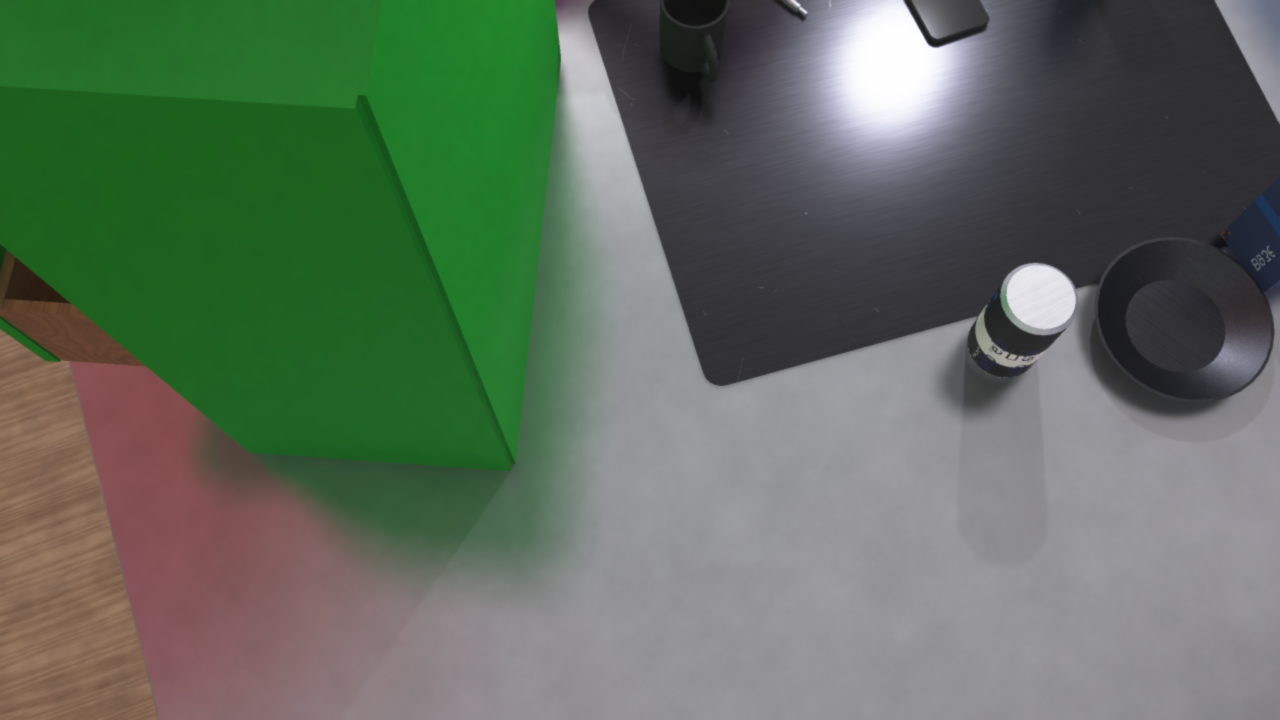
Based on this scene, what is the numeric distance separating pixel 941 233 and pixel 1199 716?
0.49m

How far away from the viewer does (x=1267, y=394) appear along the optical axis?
1127 millimetres

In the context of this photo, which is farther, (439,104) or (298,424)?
(298,424)

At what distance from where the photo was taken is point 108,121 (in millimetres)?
541

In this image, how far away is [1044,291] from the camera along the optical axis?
103.0cm

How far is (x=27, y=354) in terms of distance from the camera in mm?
2063

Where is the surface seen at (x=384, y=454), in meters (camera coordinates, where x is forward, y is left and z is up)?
(1.082, 0.228, -0.084)

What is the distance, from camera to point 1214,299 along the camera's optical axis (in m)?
1.15

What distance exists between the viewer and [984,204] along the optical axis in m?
1.19

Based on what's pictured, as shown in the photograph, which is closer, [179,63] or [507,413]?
[179,63]

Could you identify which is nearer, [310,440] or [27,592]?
[310,440]

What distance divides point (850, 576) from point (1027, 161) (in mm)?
456

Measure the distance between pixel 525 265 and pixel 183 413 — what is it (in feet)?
1.15

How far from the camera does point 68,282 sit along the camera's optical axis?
2.410 ft

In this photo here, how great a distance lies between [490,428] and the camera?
0.97 metres

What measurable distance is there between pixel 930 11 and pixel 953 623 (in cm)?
62.2

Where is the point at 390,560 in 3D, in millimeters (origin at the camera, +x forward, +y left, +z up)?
(1080, 222, -178)
